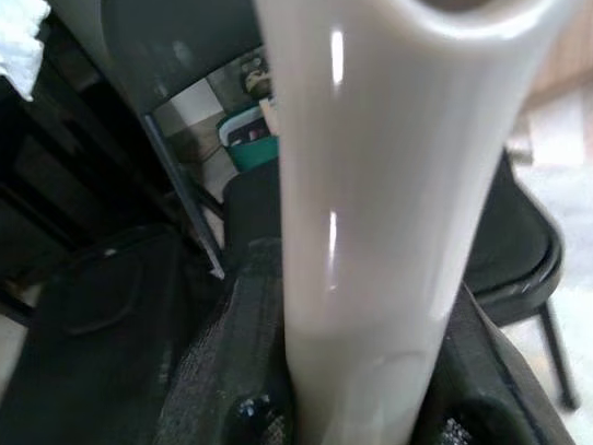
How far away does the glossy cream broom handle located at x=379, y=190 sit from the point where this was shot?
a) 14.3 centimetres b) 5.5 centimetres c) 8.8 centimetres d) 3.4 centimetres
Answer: b
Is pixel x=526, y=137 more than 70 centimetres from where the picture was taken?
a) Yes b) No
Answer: a
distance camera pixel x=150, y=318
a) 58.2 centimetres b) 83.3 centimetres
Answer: b
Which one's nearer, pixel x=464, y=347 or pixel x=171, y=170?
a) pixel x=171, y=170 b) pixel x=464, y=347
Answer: b
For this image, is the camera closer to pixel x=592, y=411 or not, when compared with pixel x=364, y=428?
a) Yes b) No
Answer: b
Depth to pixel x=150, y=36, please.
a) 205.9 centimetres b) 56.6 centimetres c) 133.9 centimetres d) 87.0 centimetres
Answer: b
